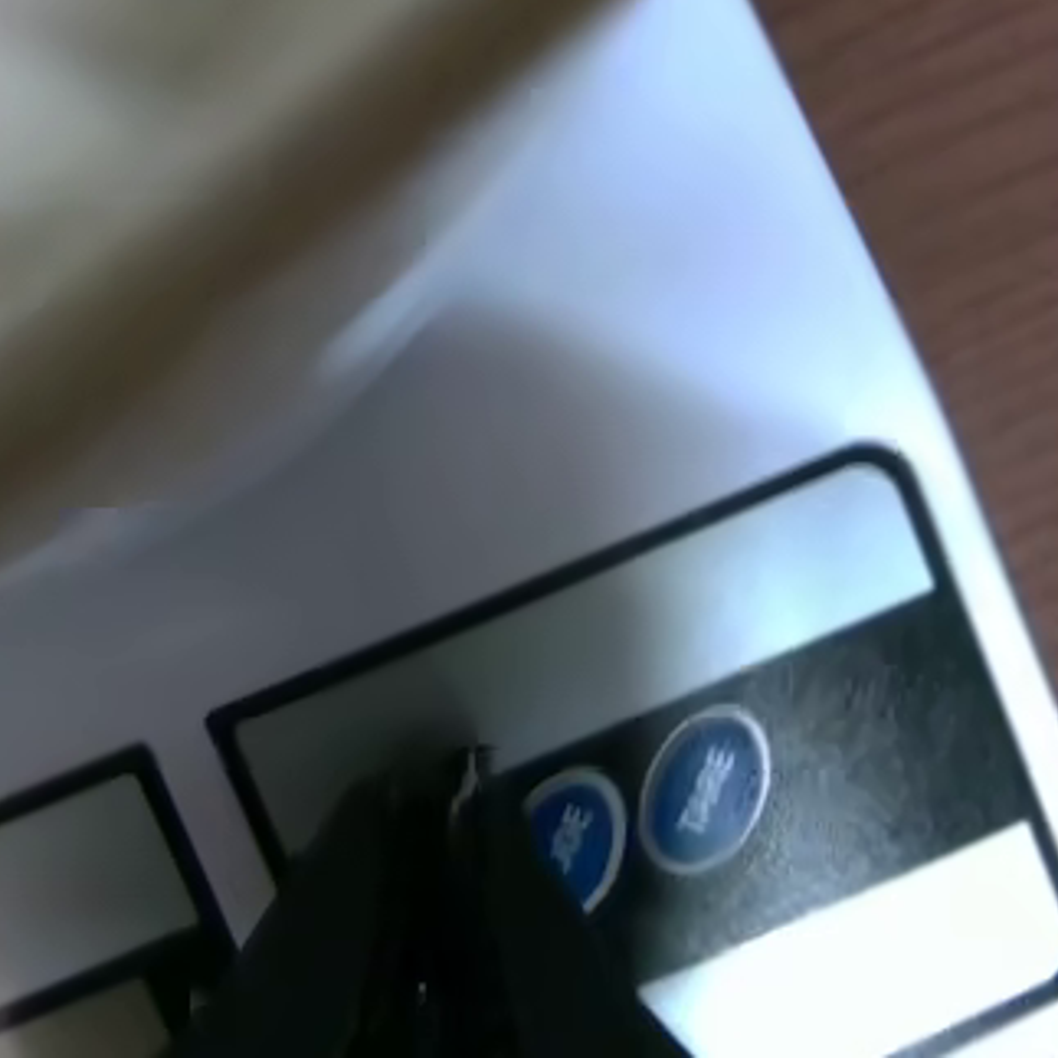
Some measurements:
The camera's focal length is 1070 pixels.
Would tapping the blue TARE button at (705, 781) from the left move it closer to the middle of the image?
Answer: no
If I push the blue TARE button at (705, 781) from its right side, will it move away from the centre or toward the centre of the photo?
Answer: toward the centre
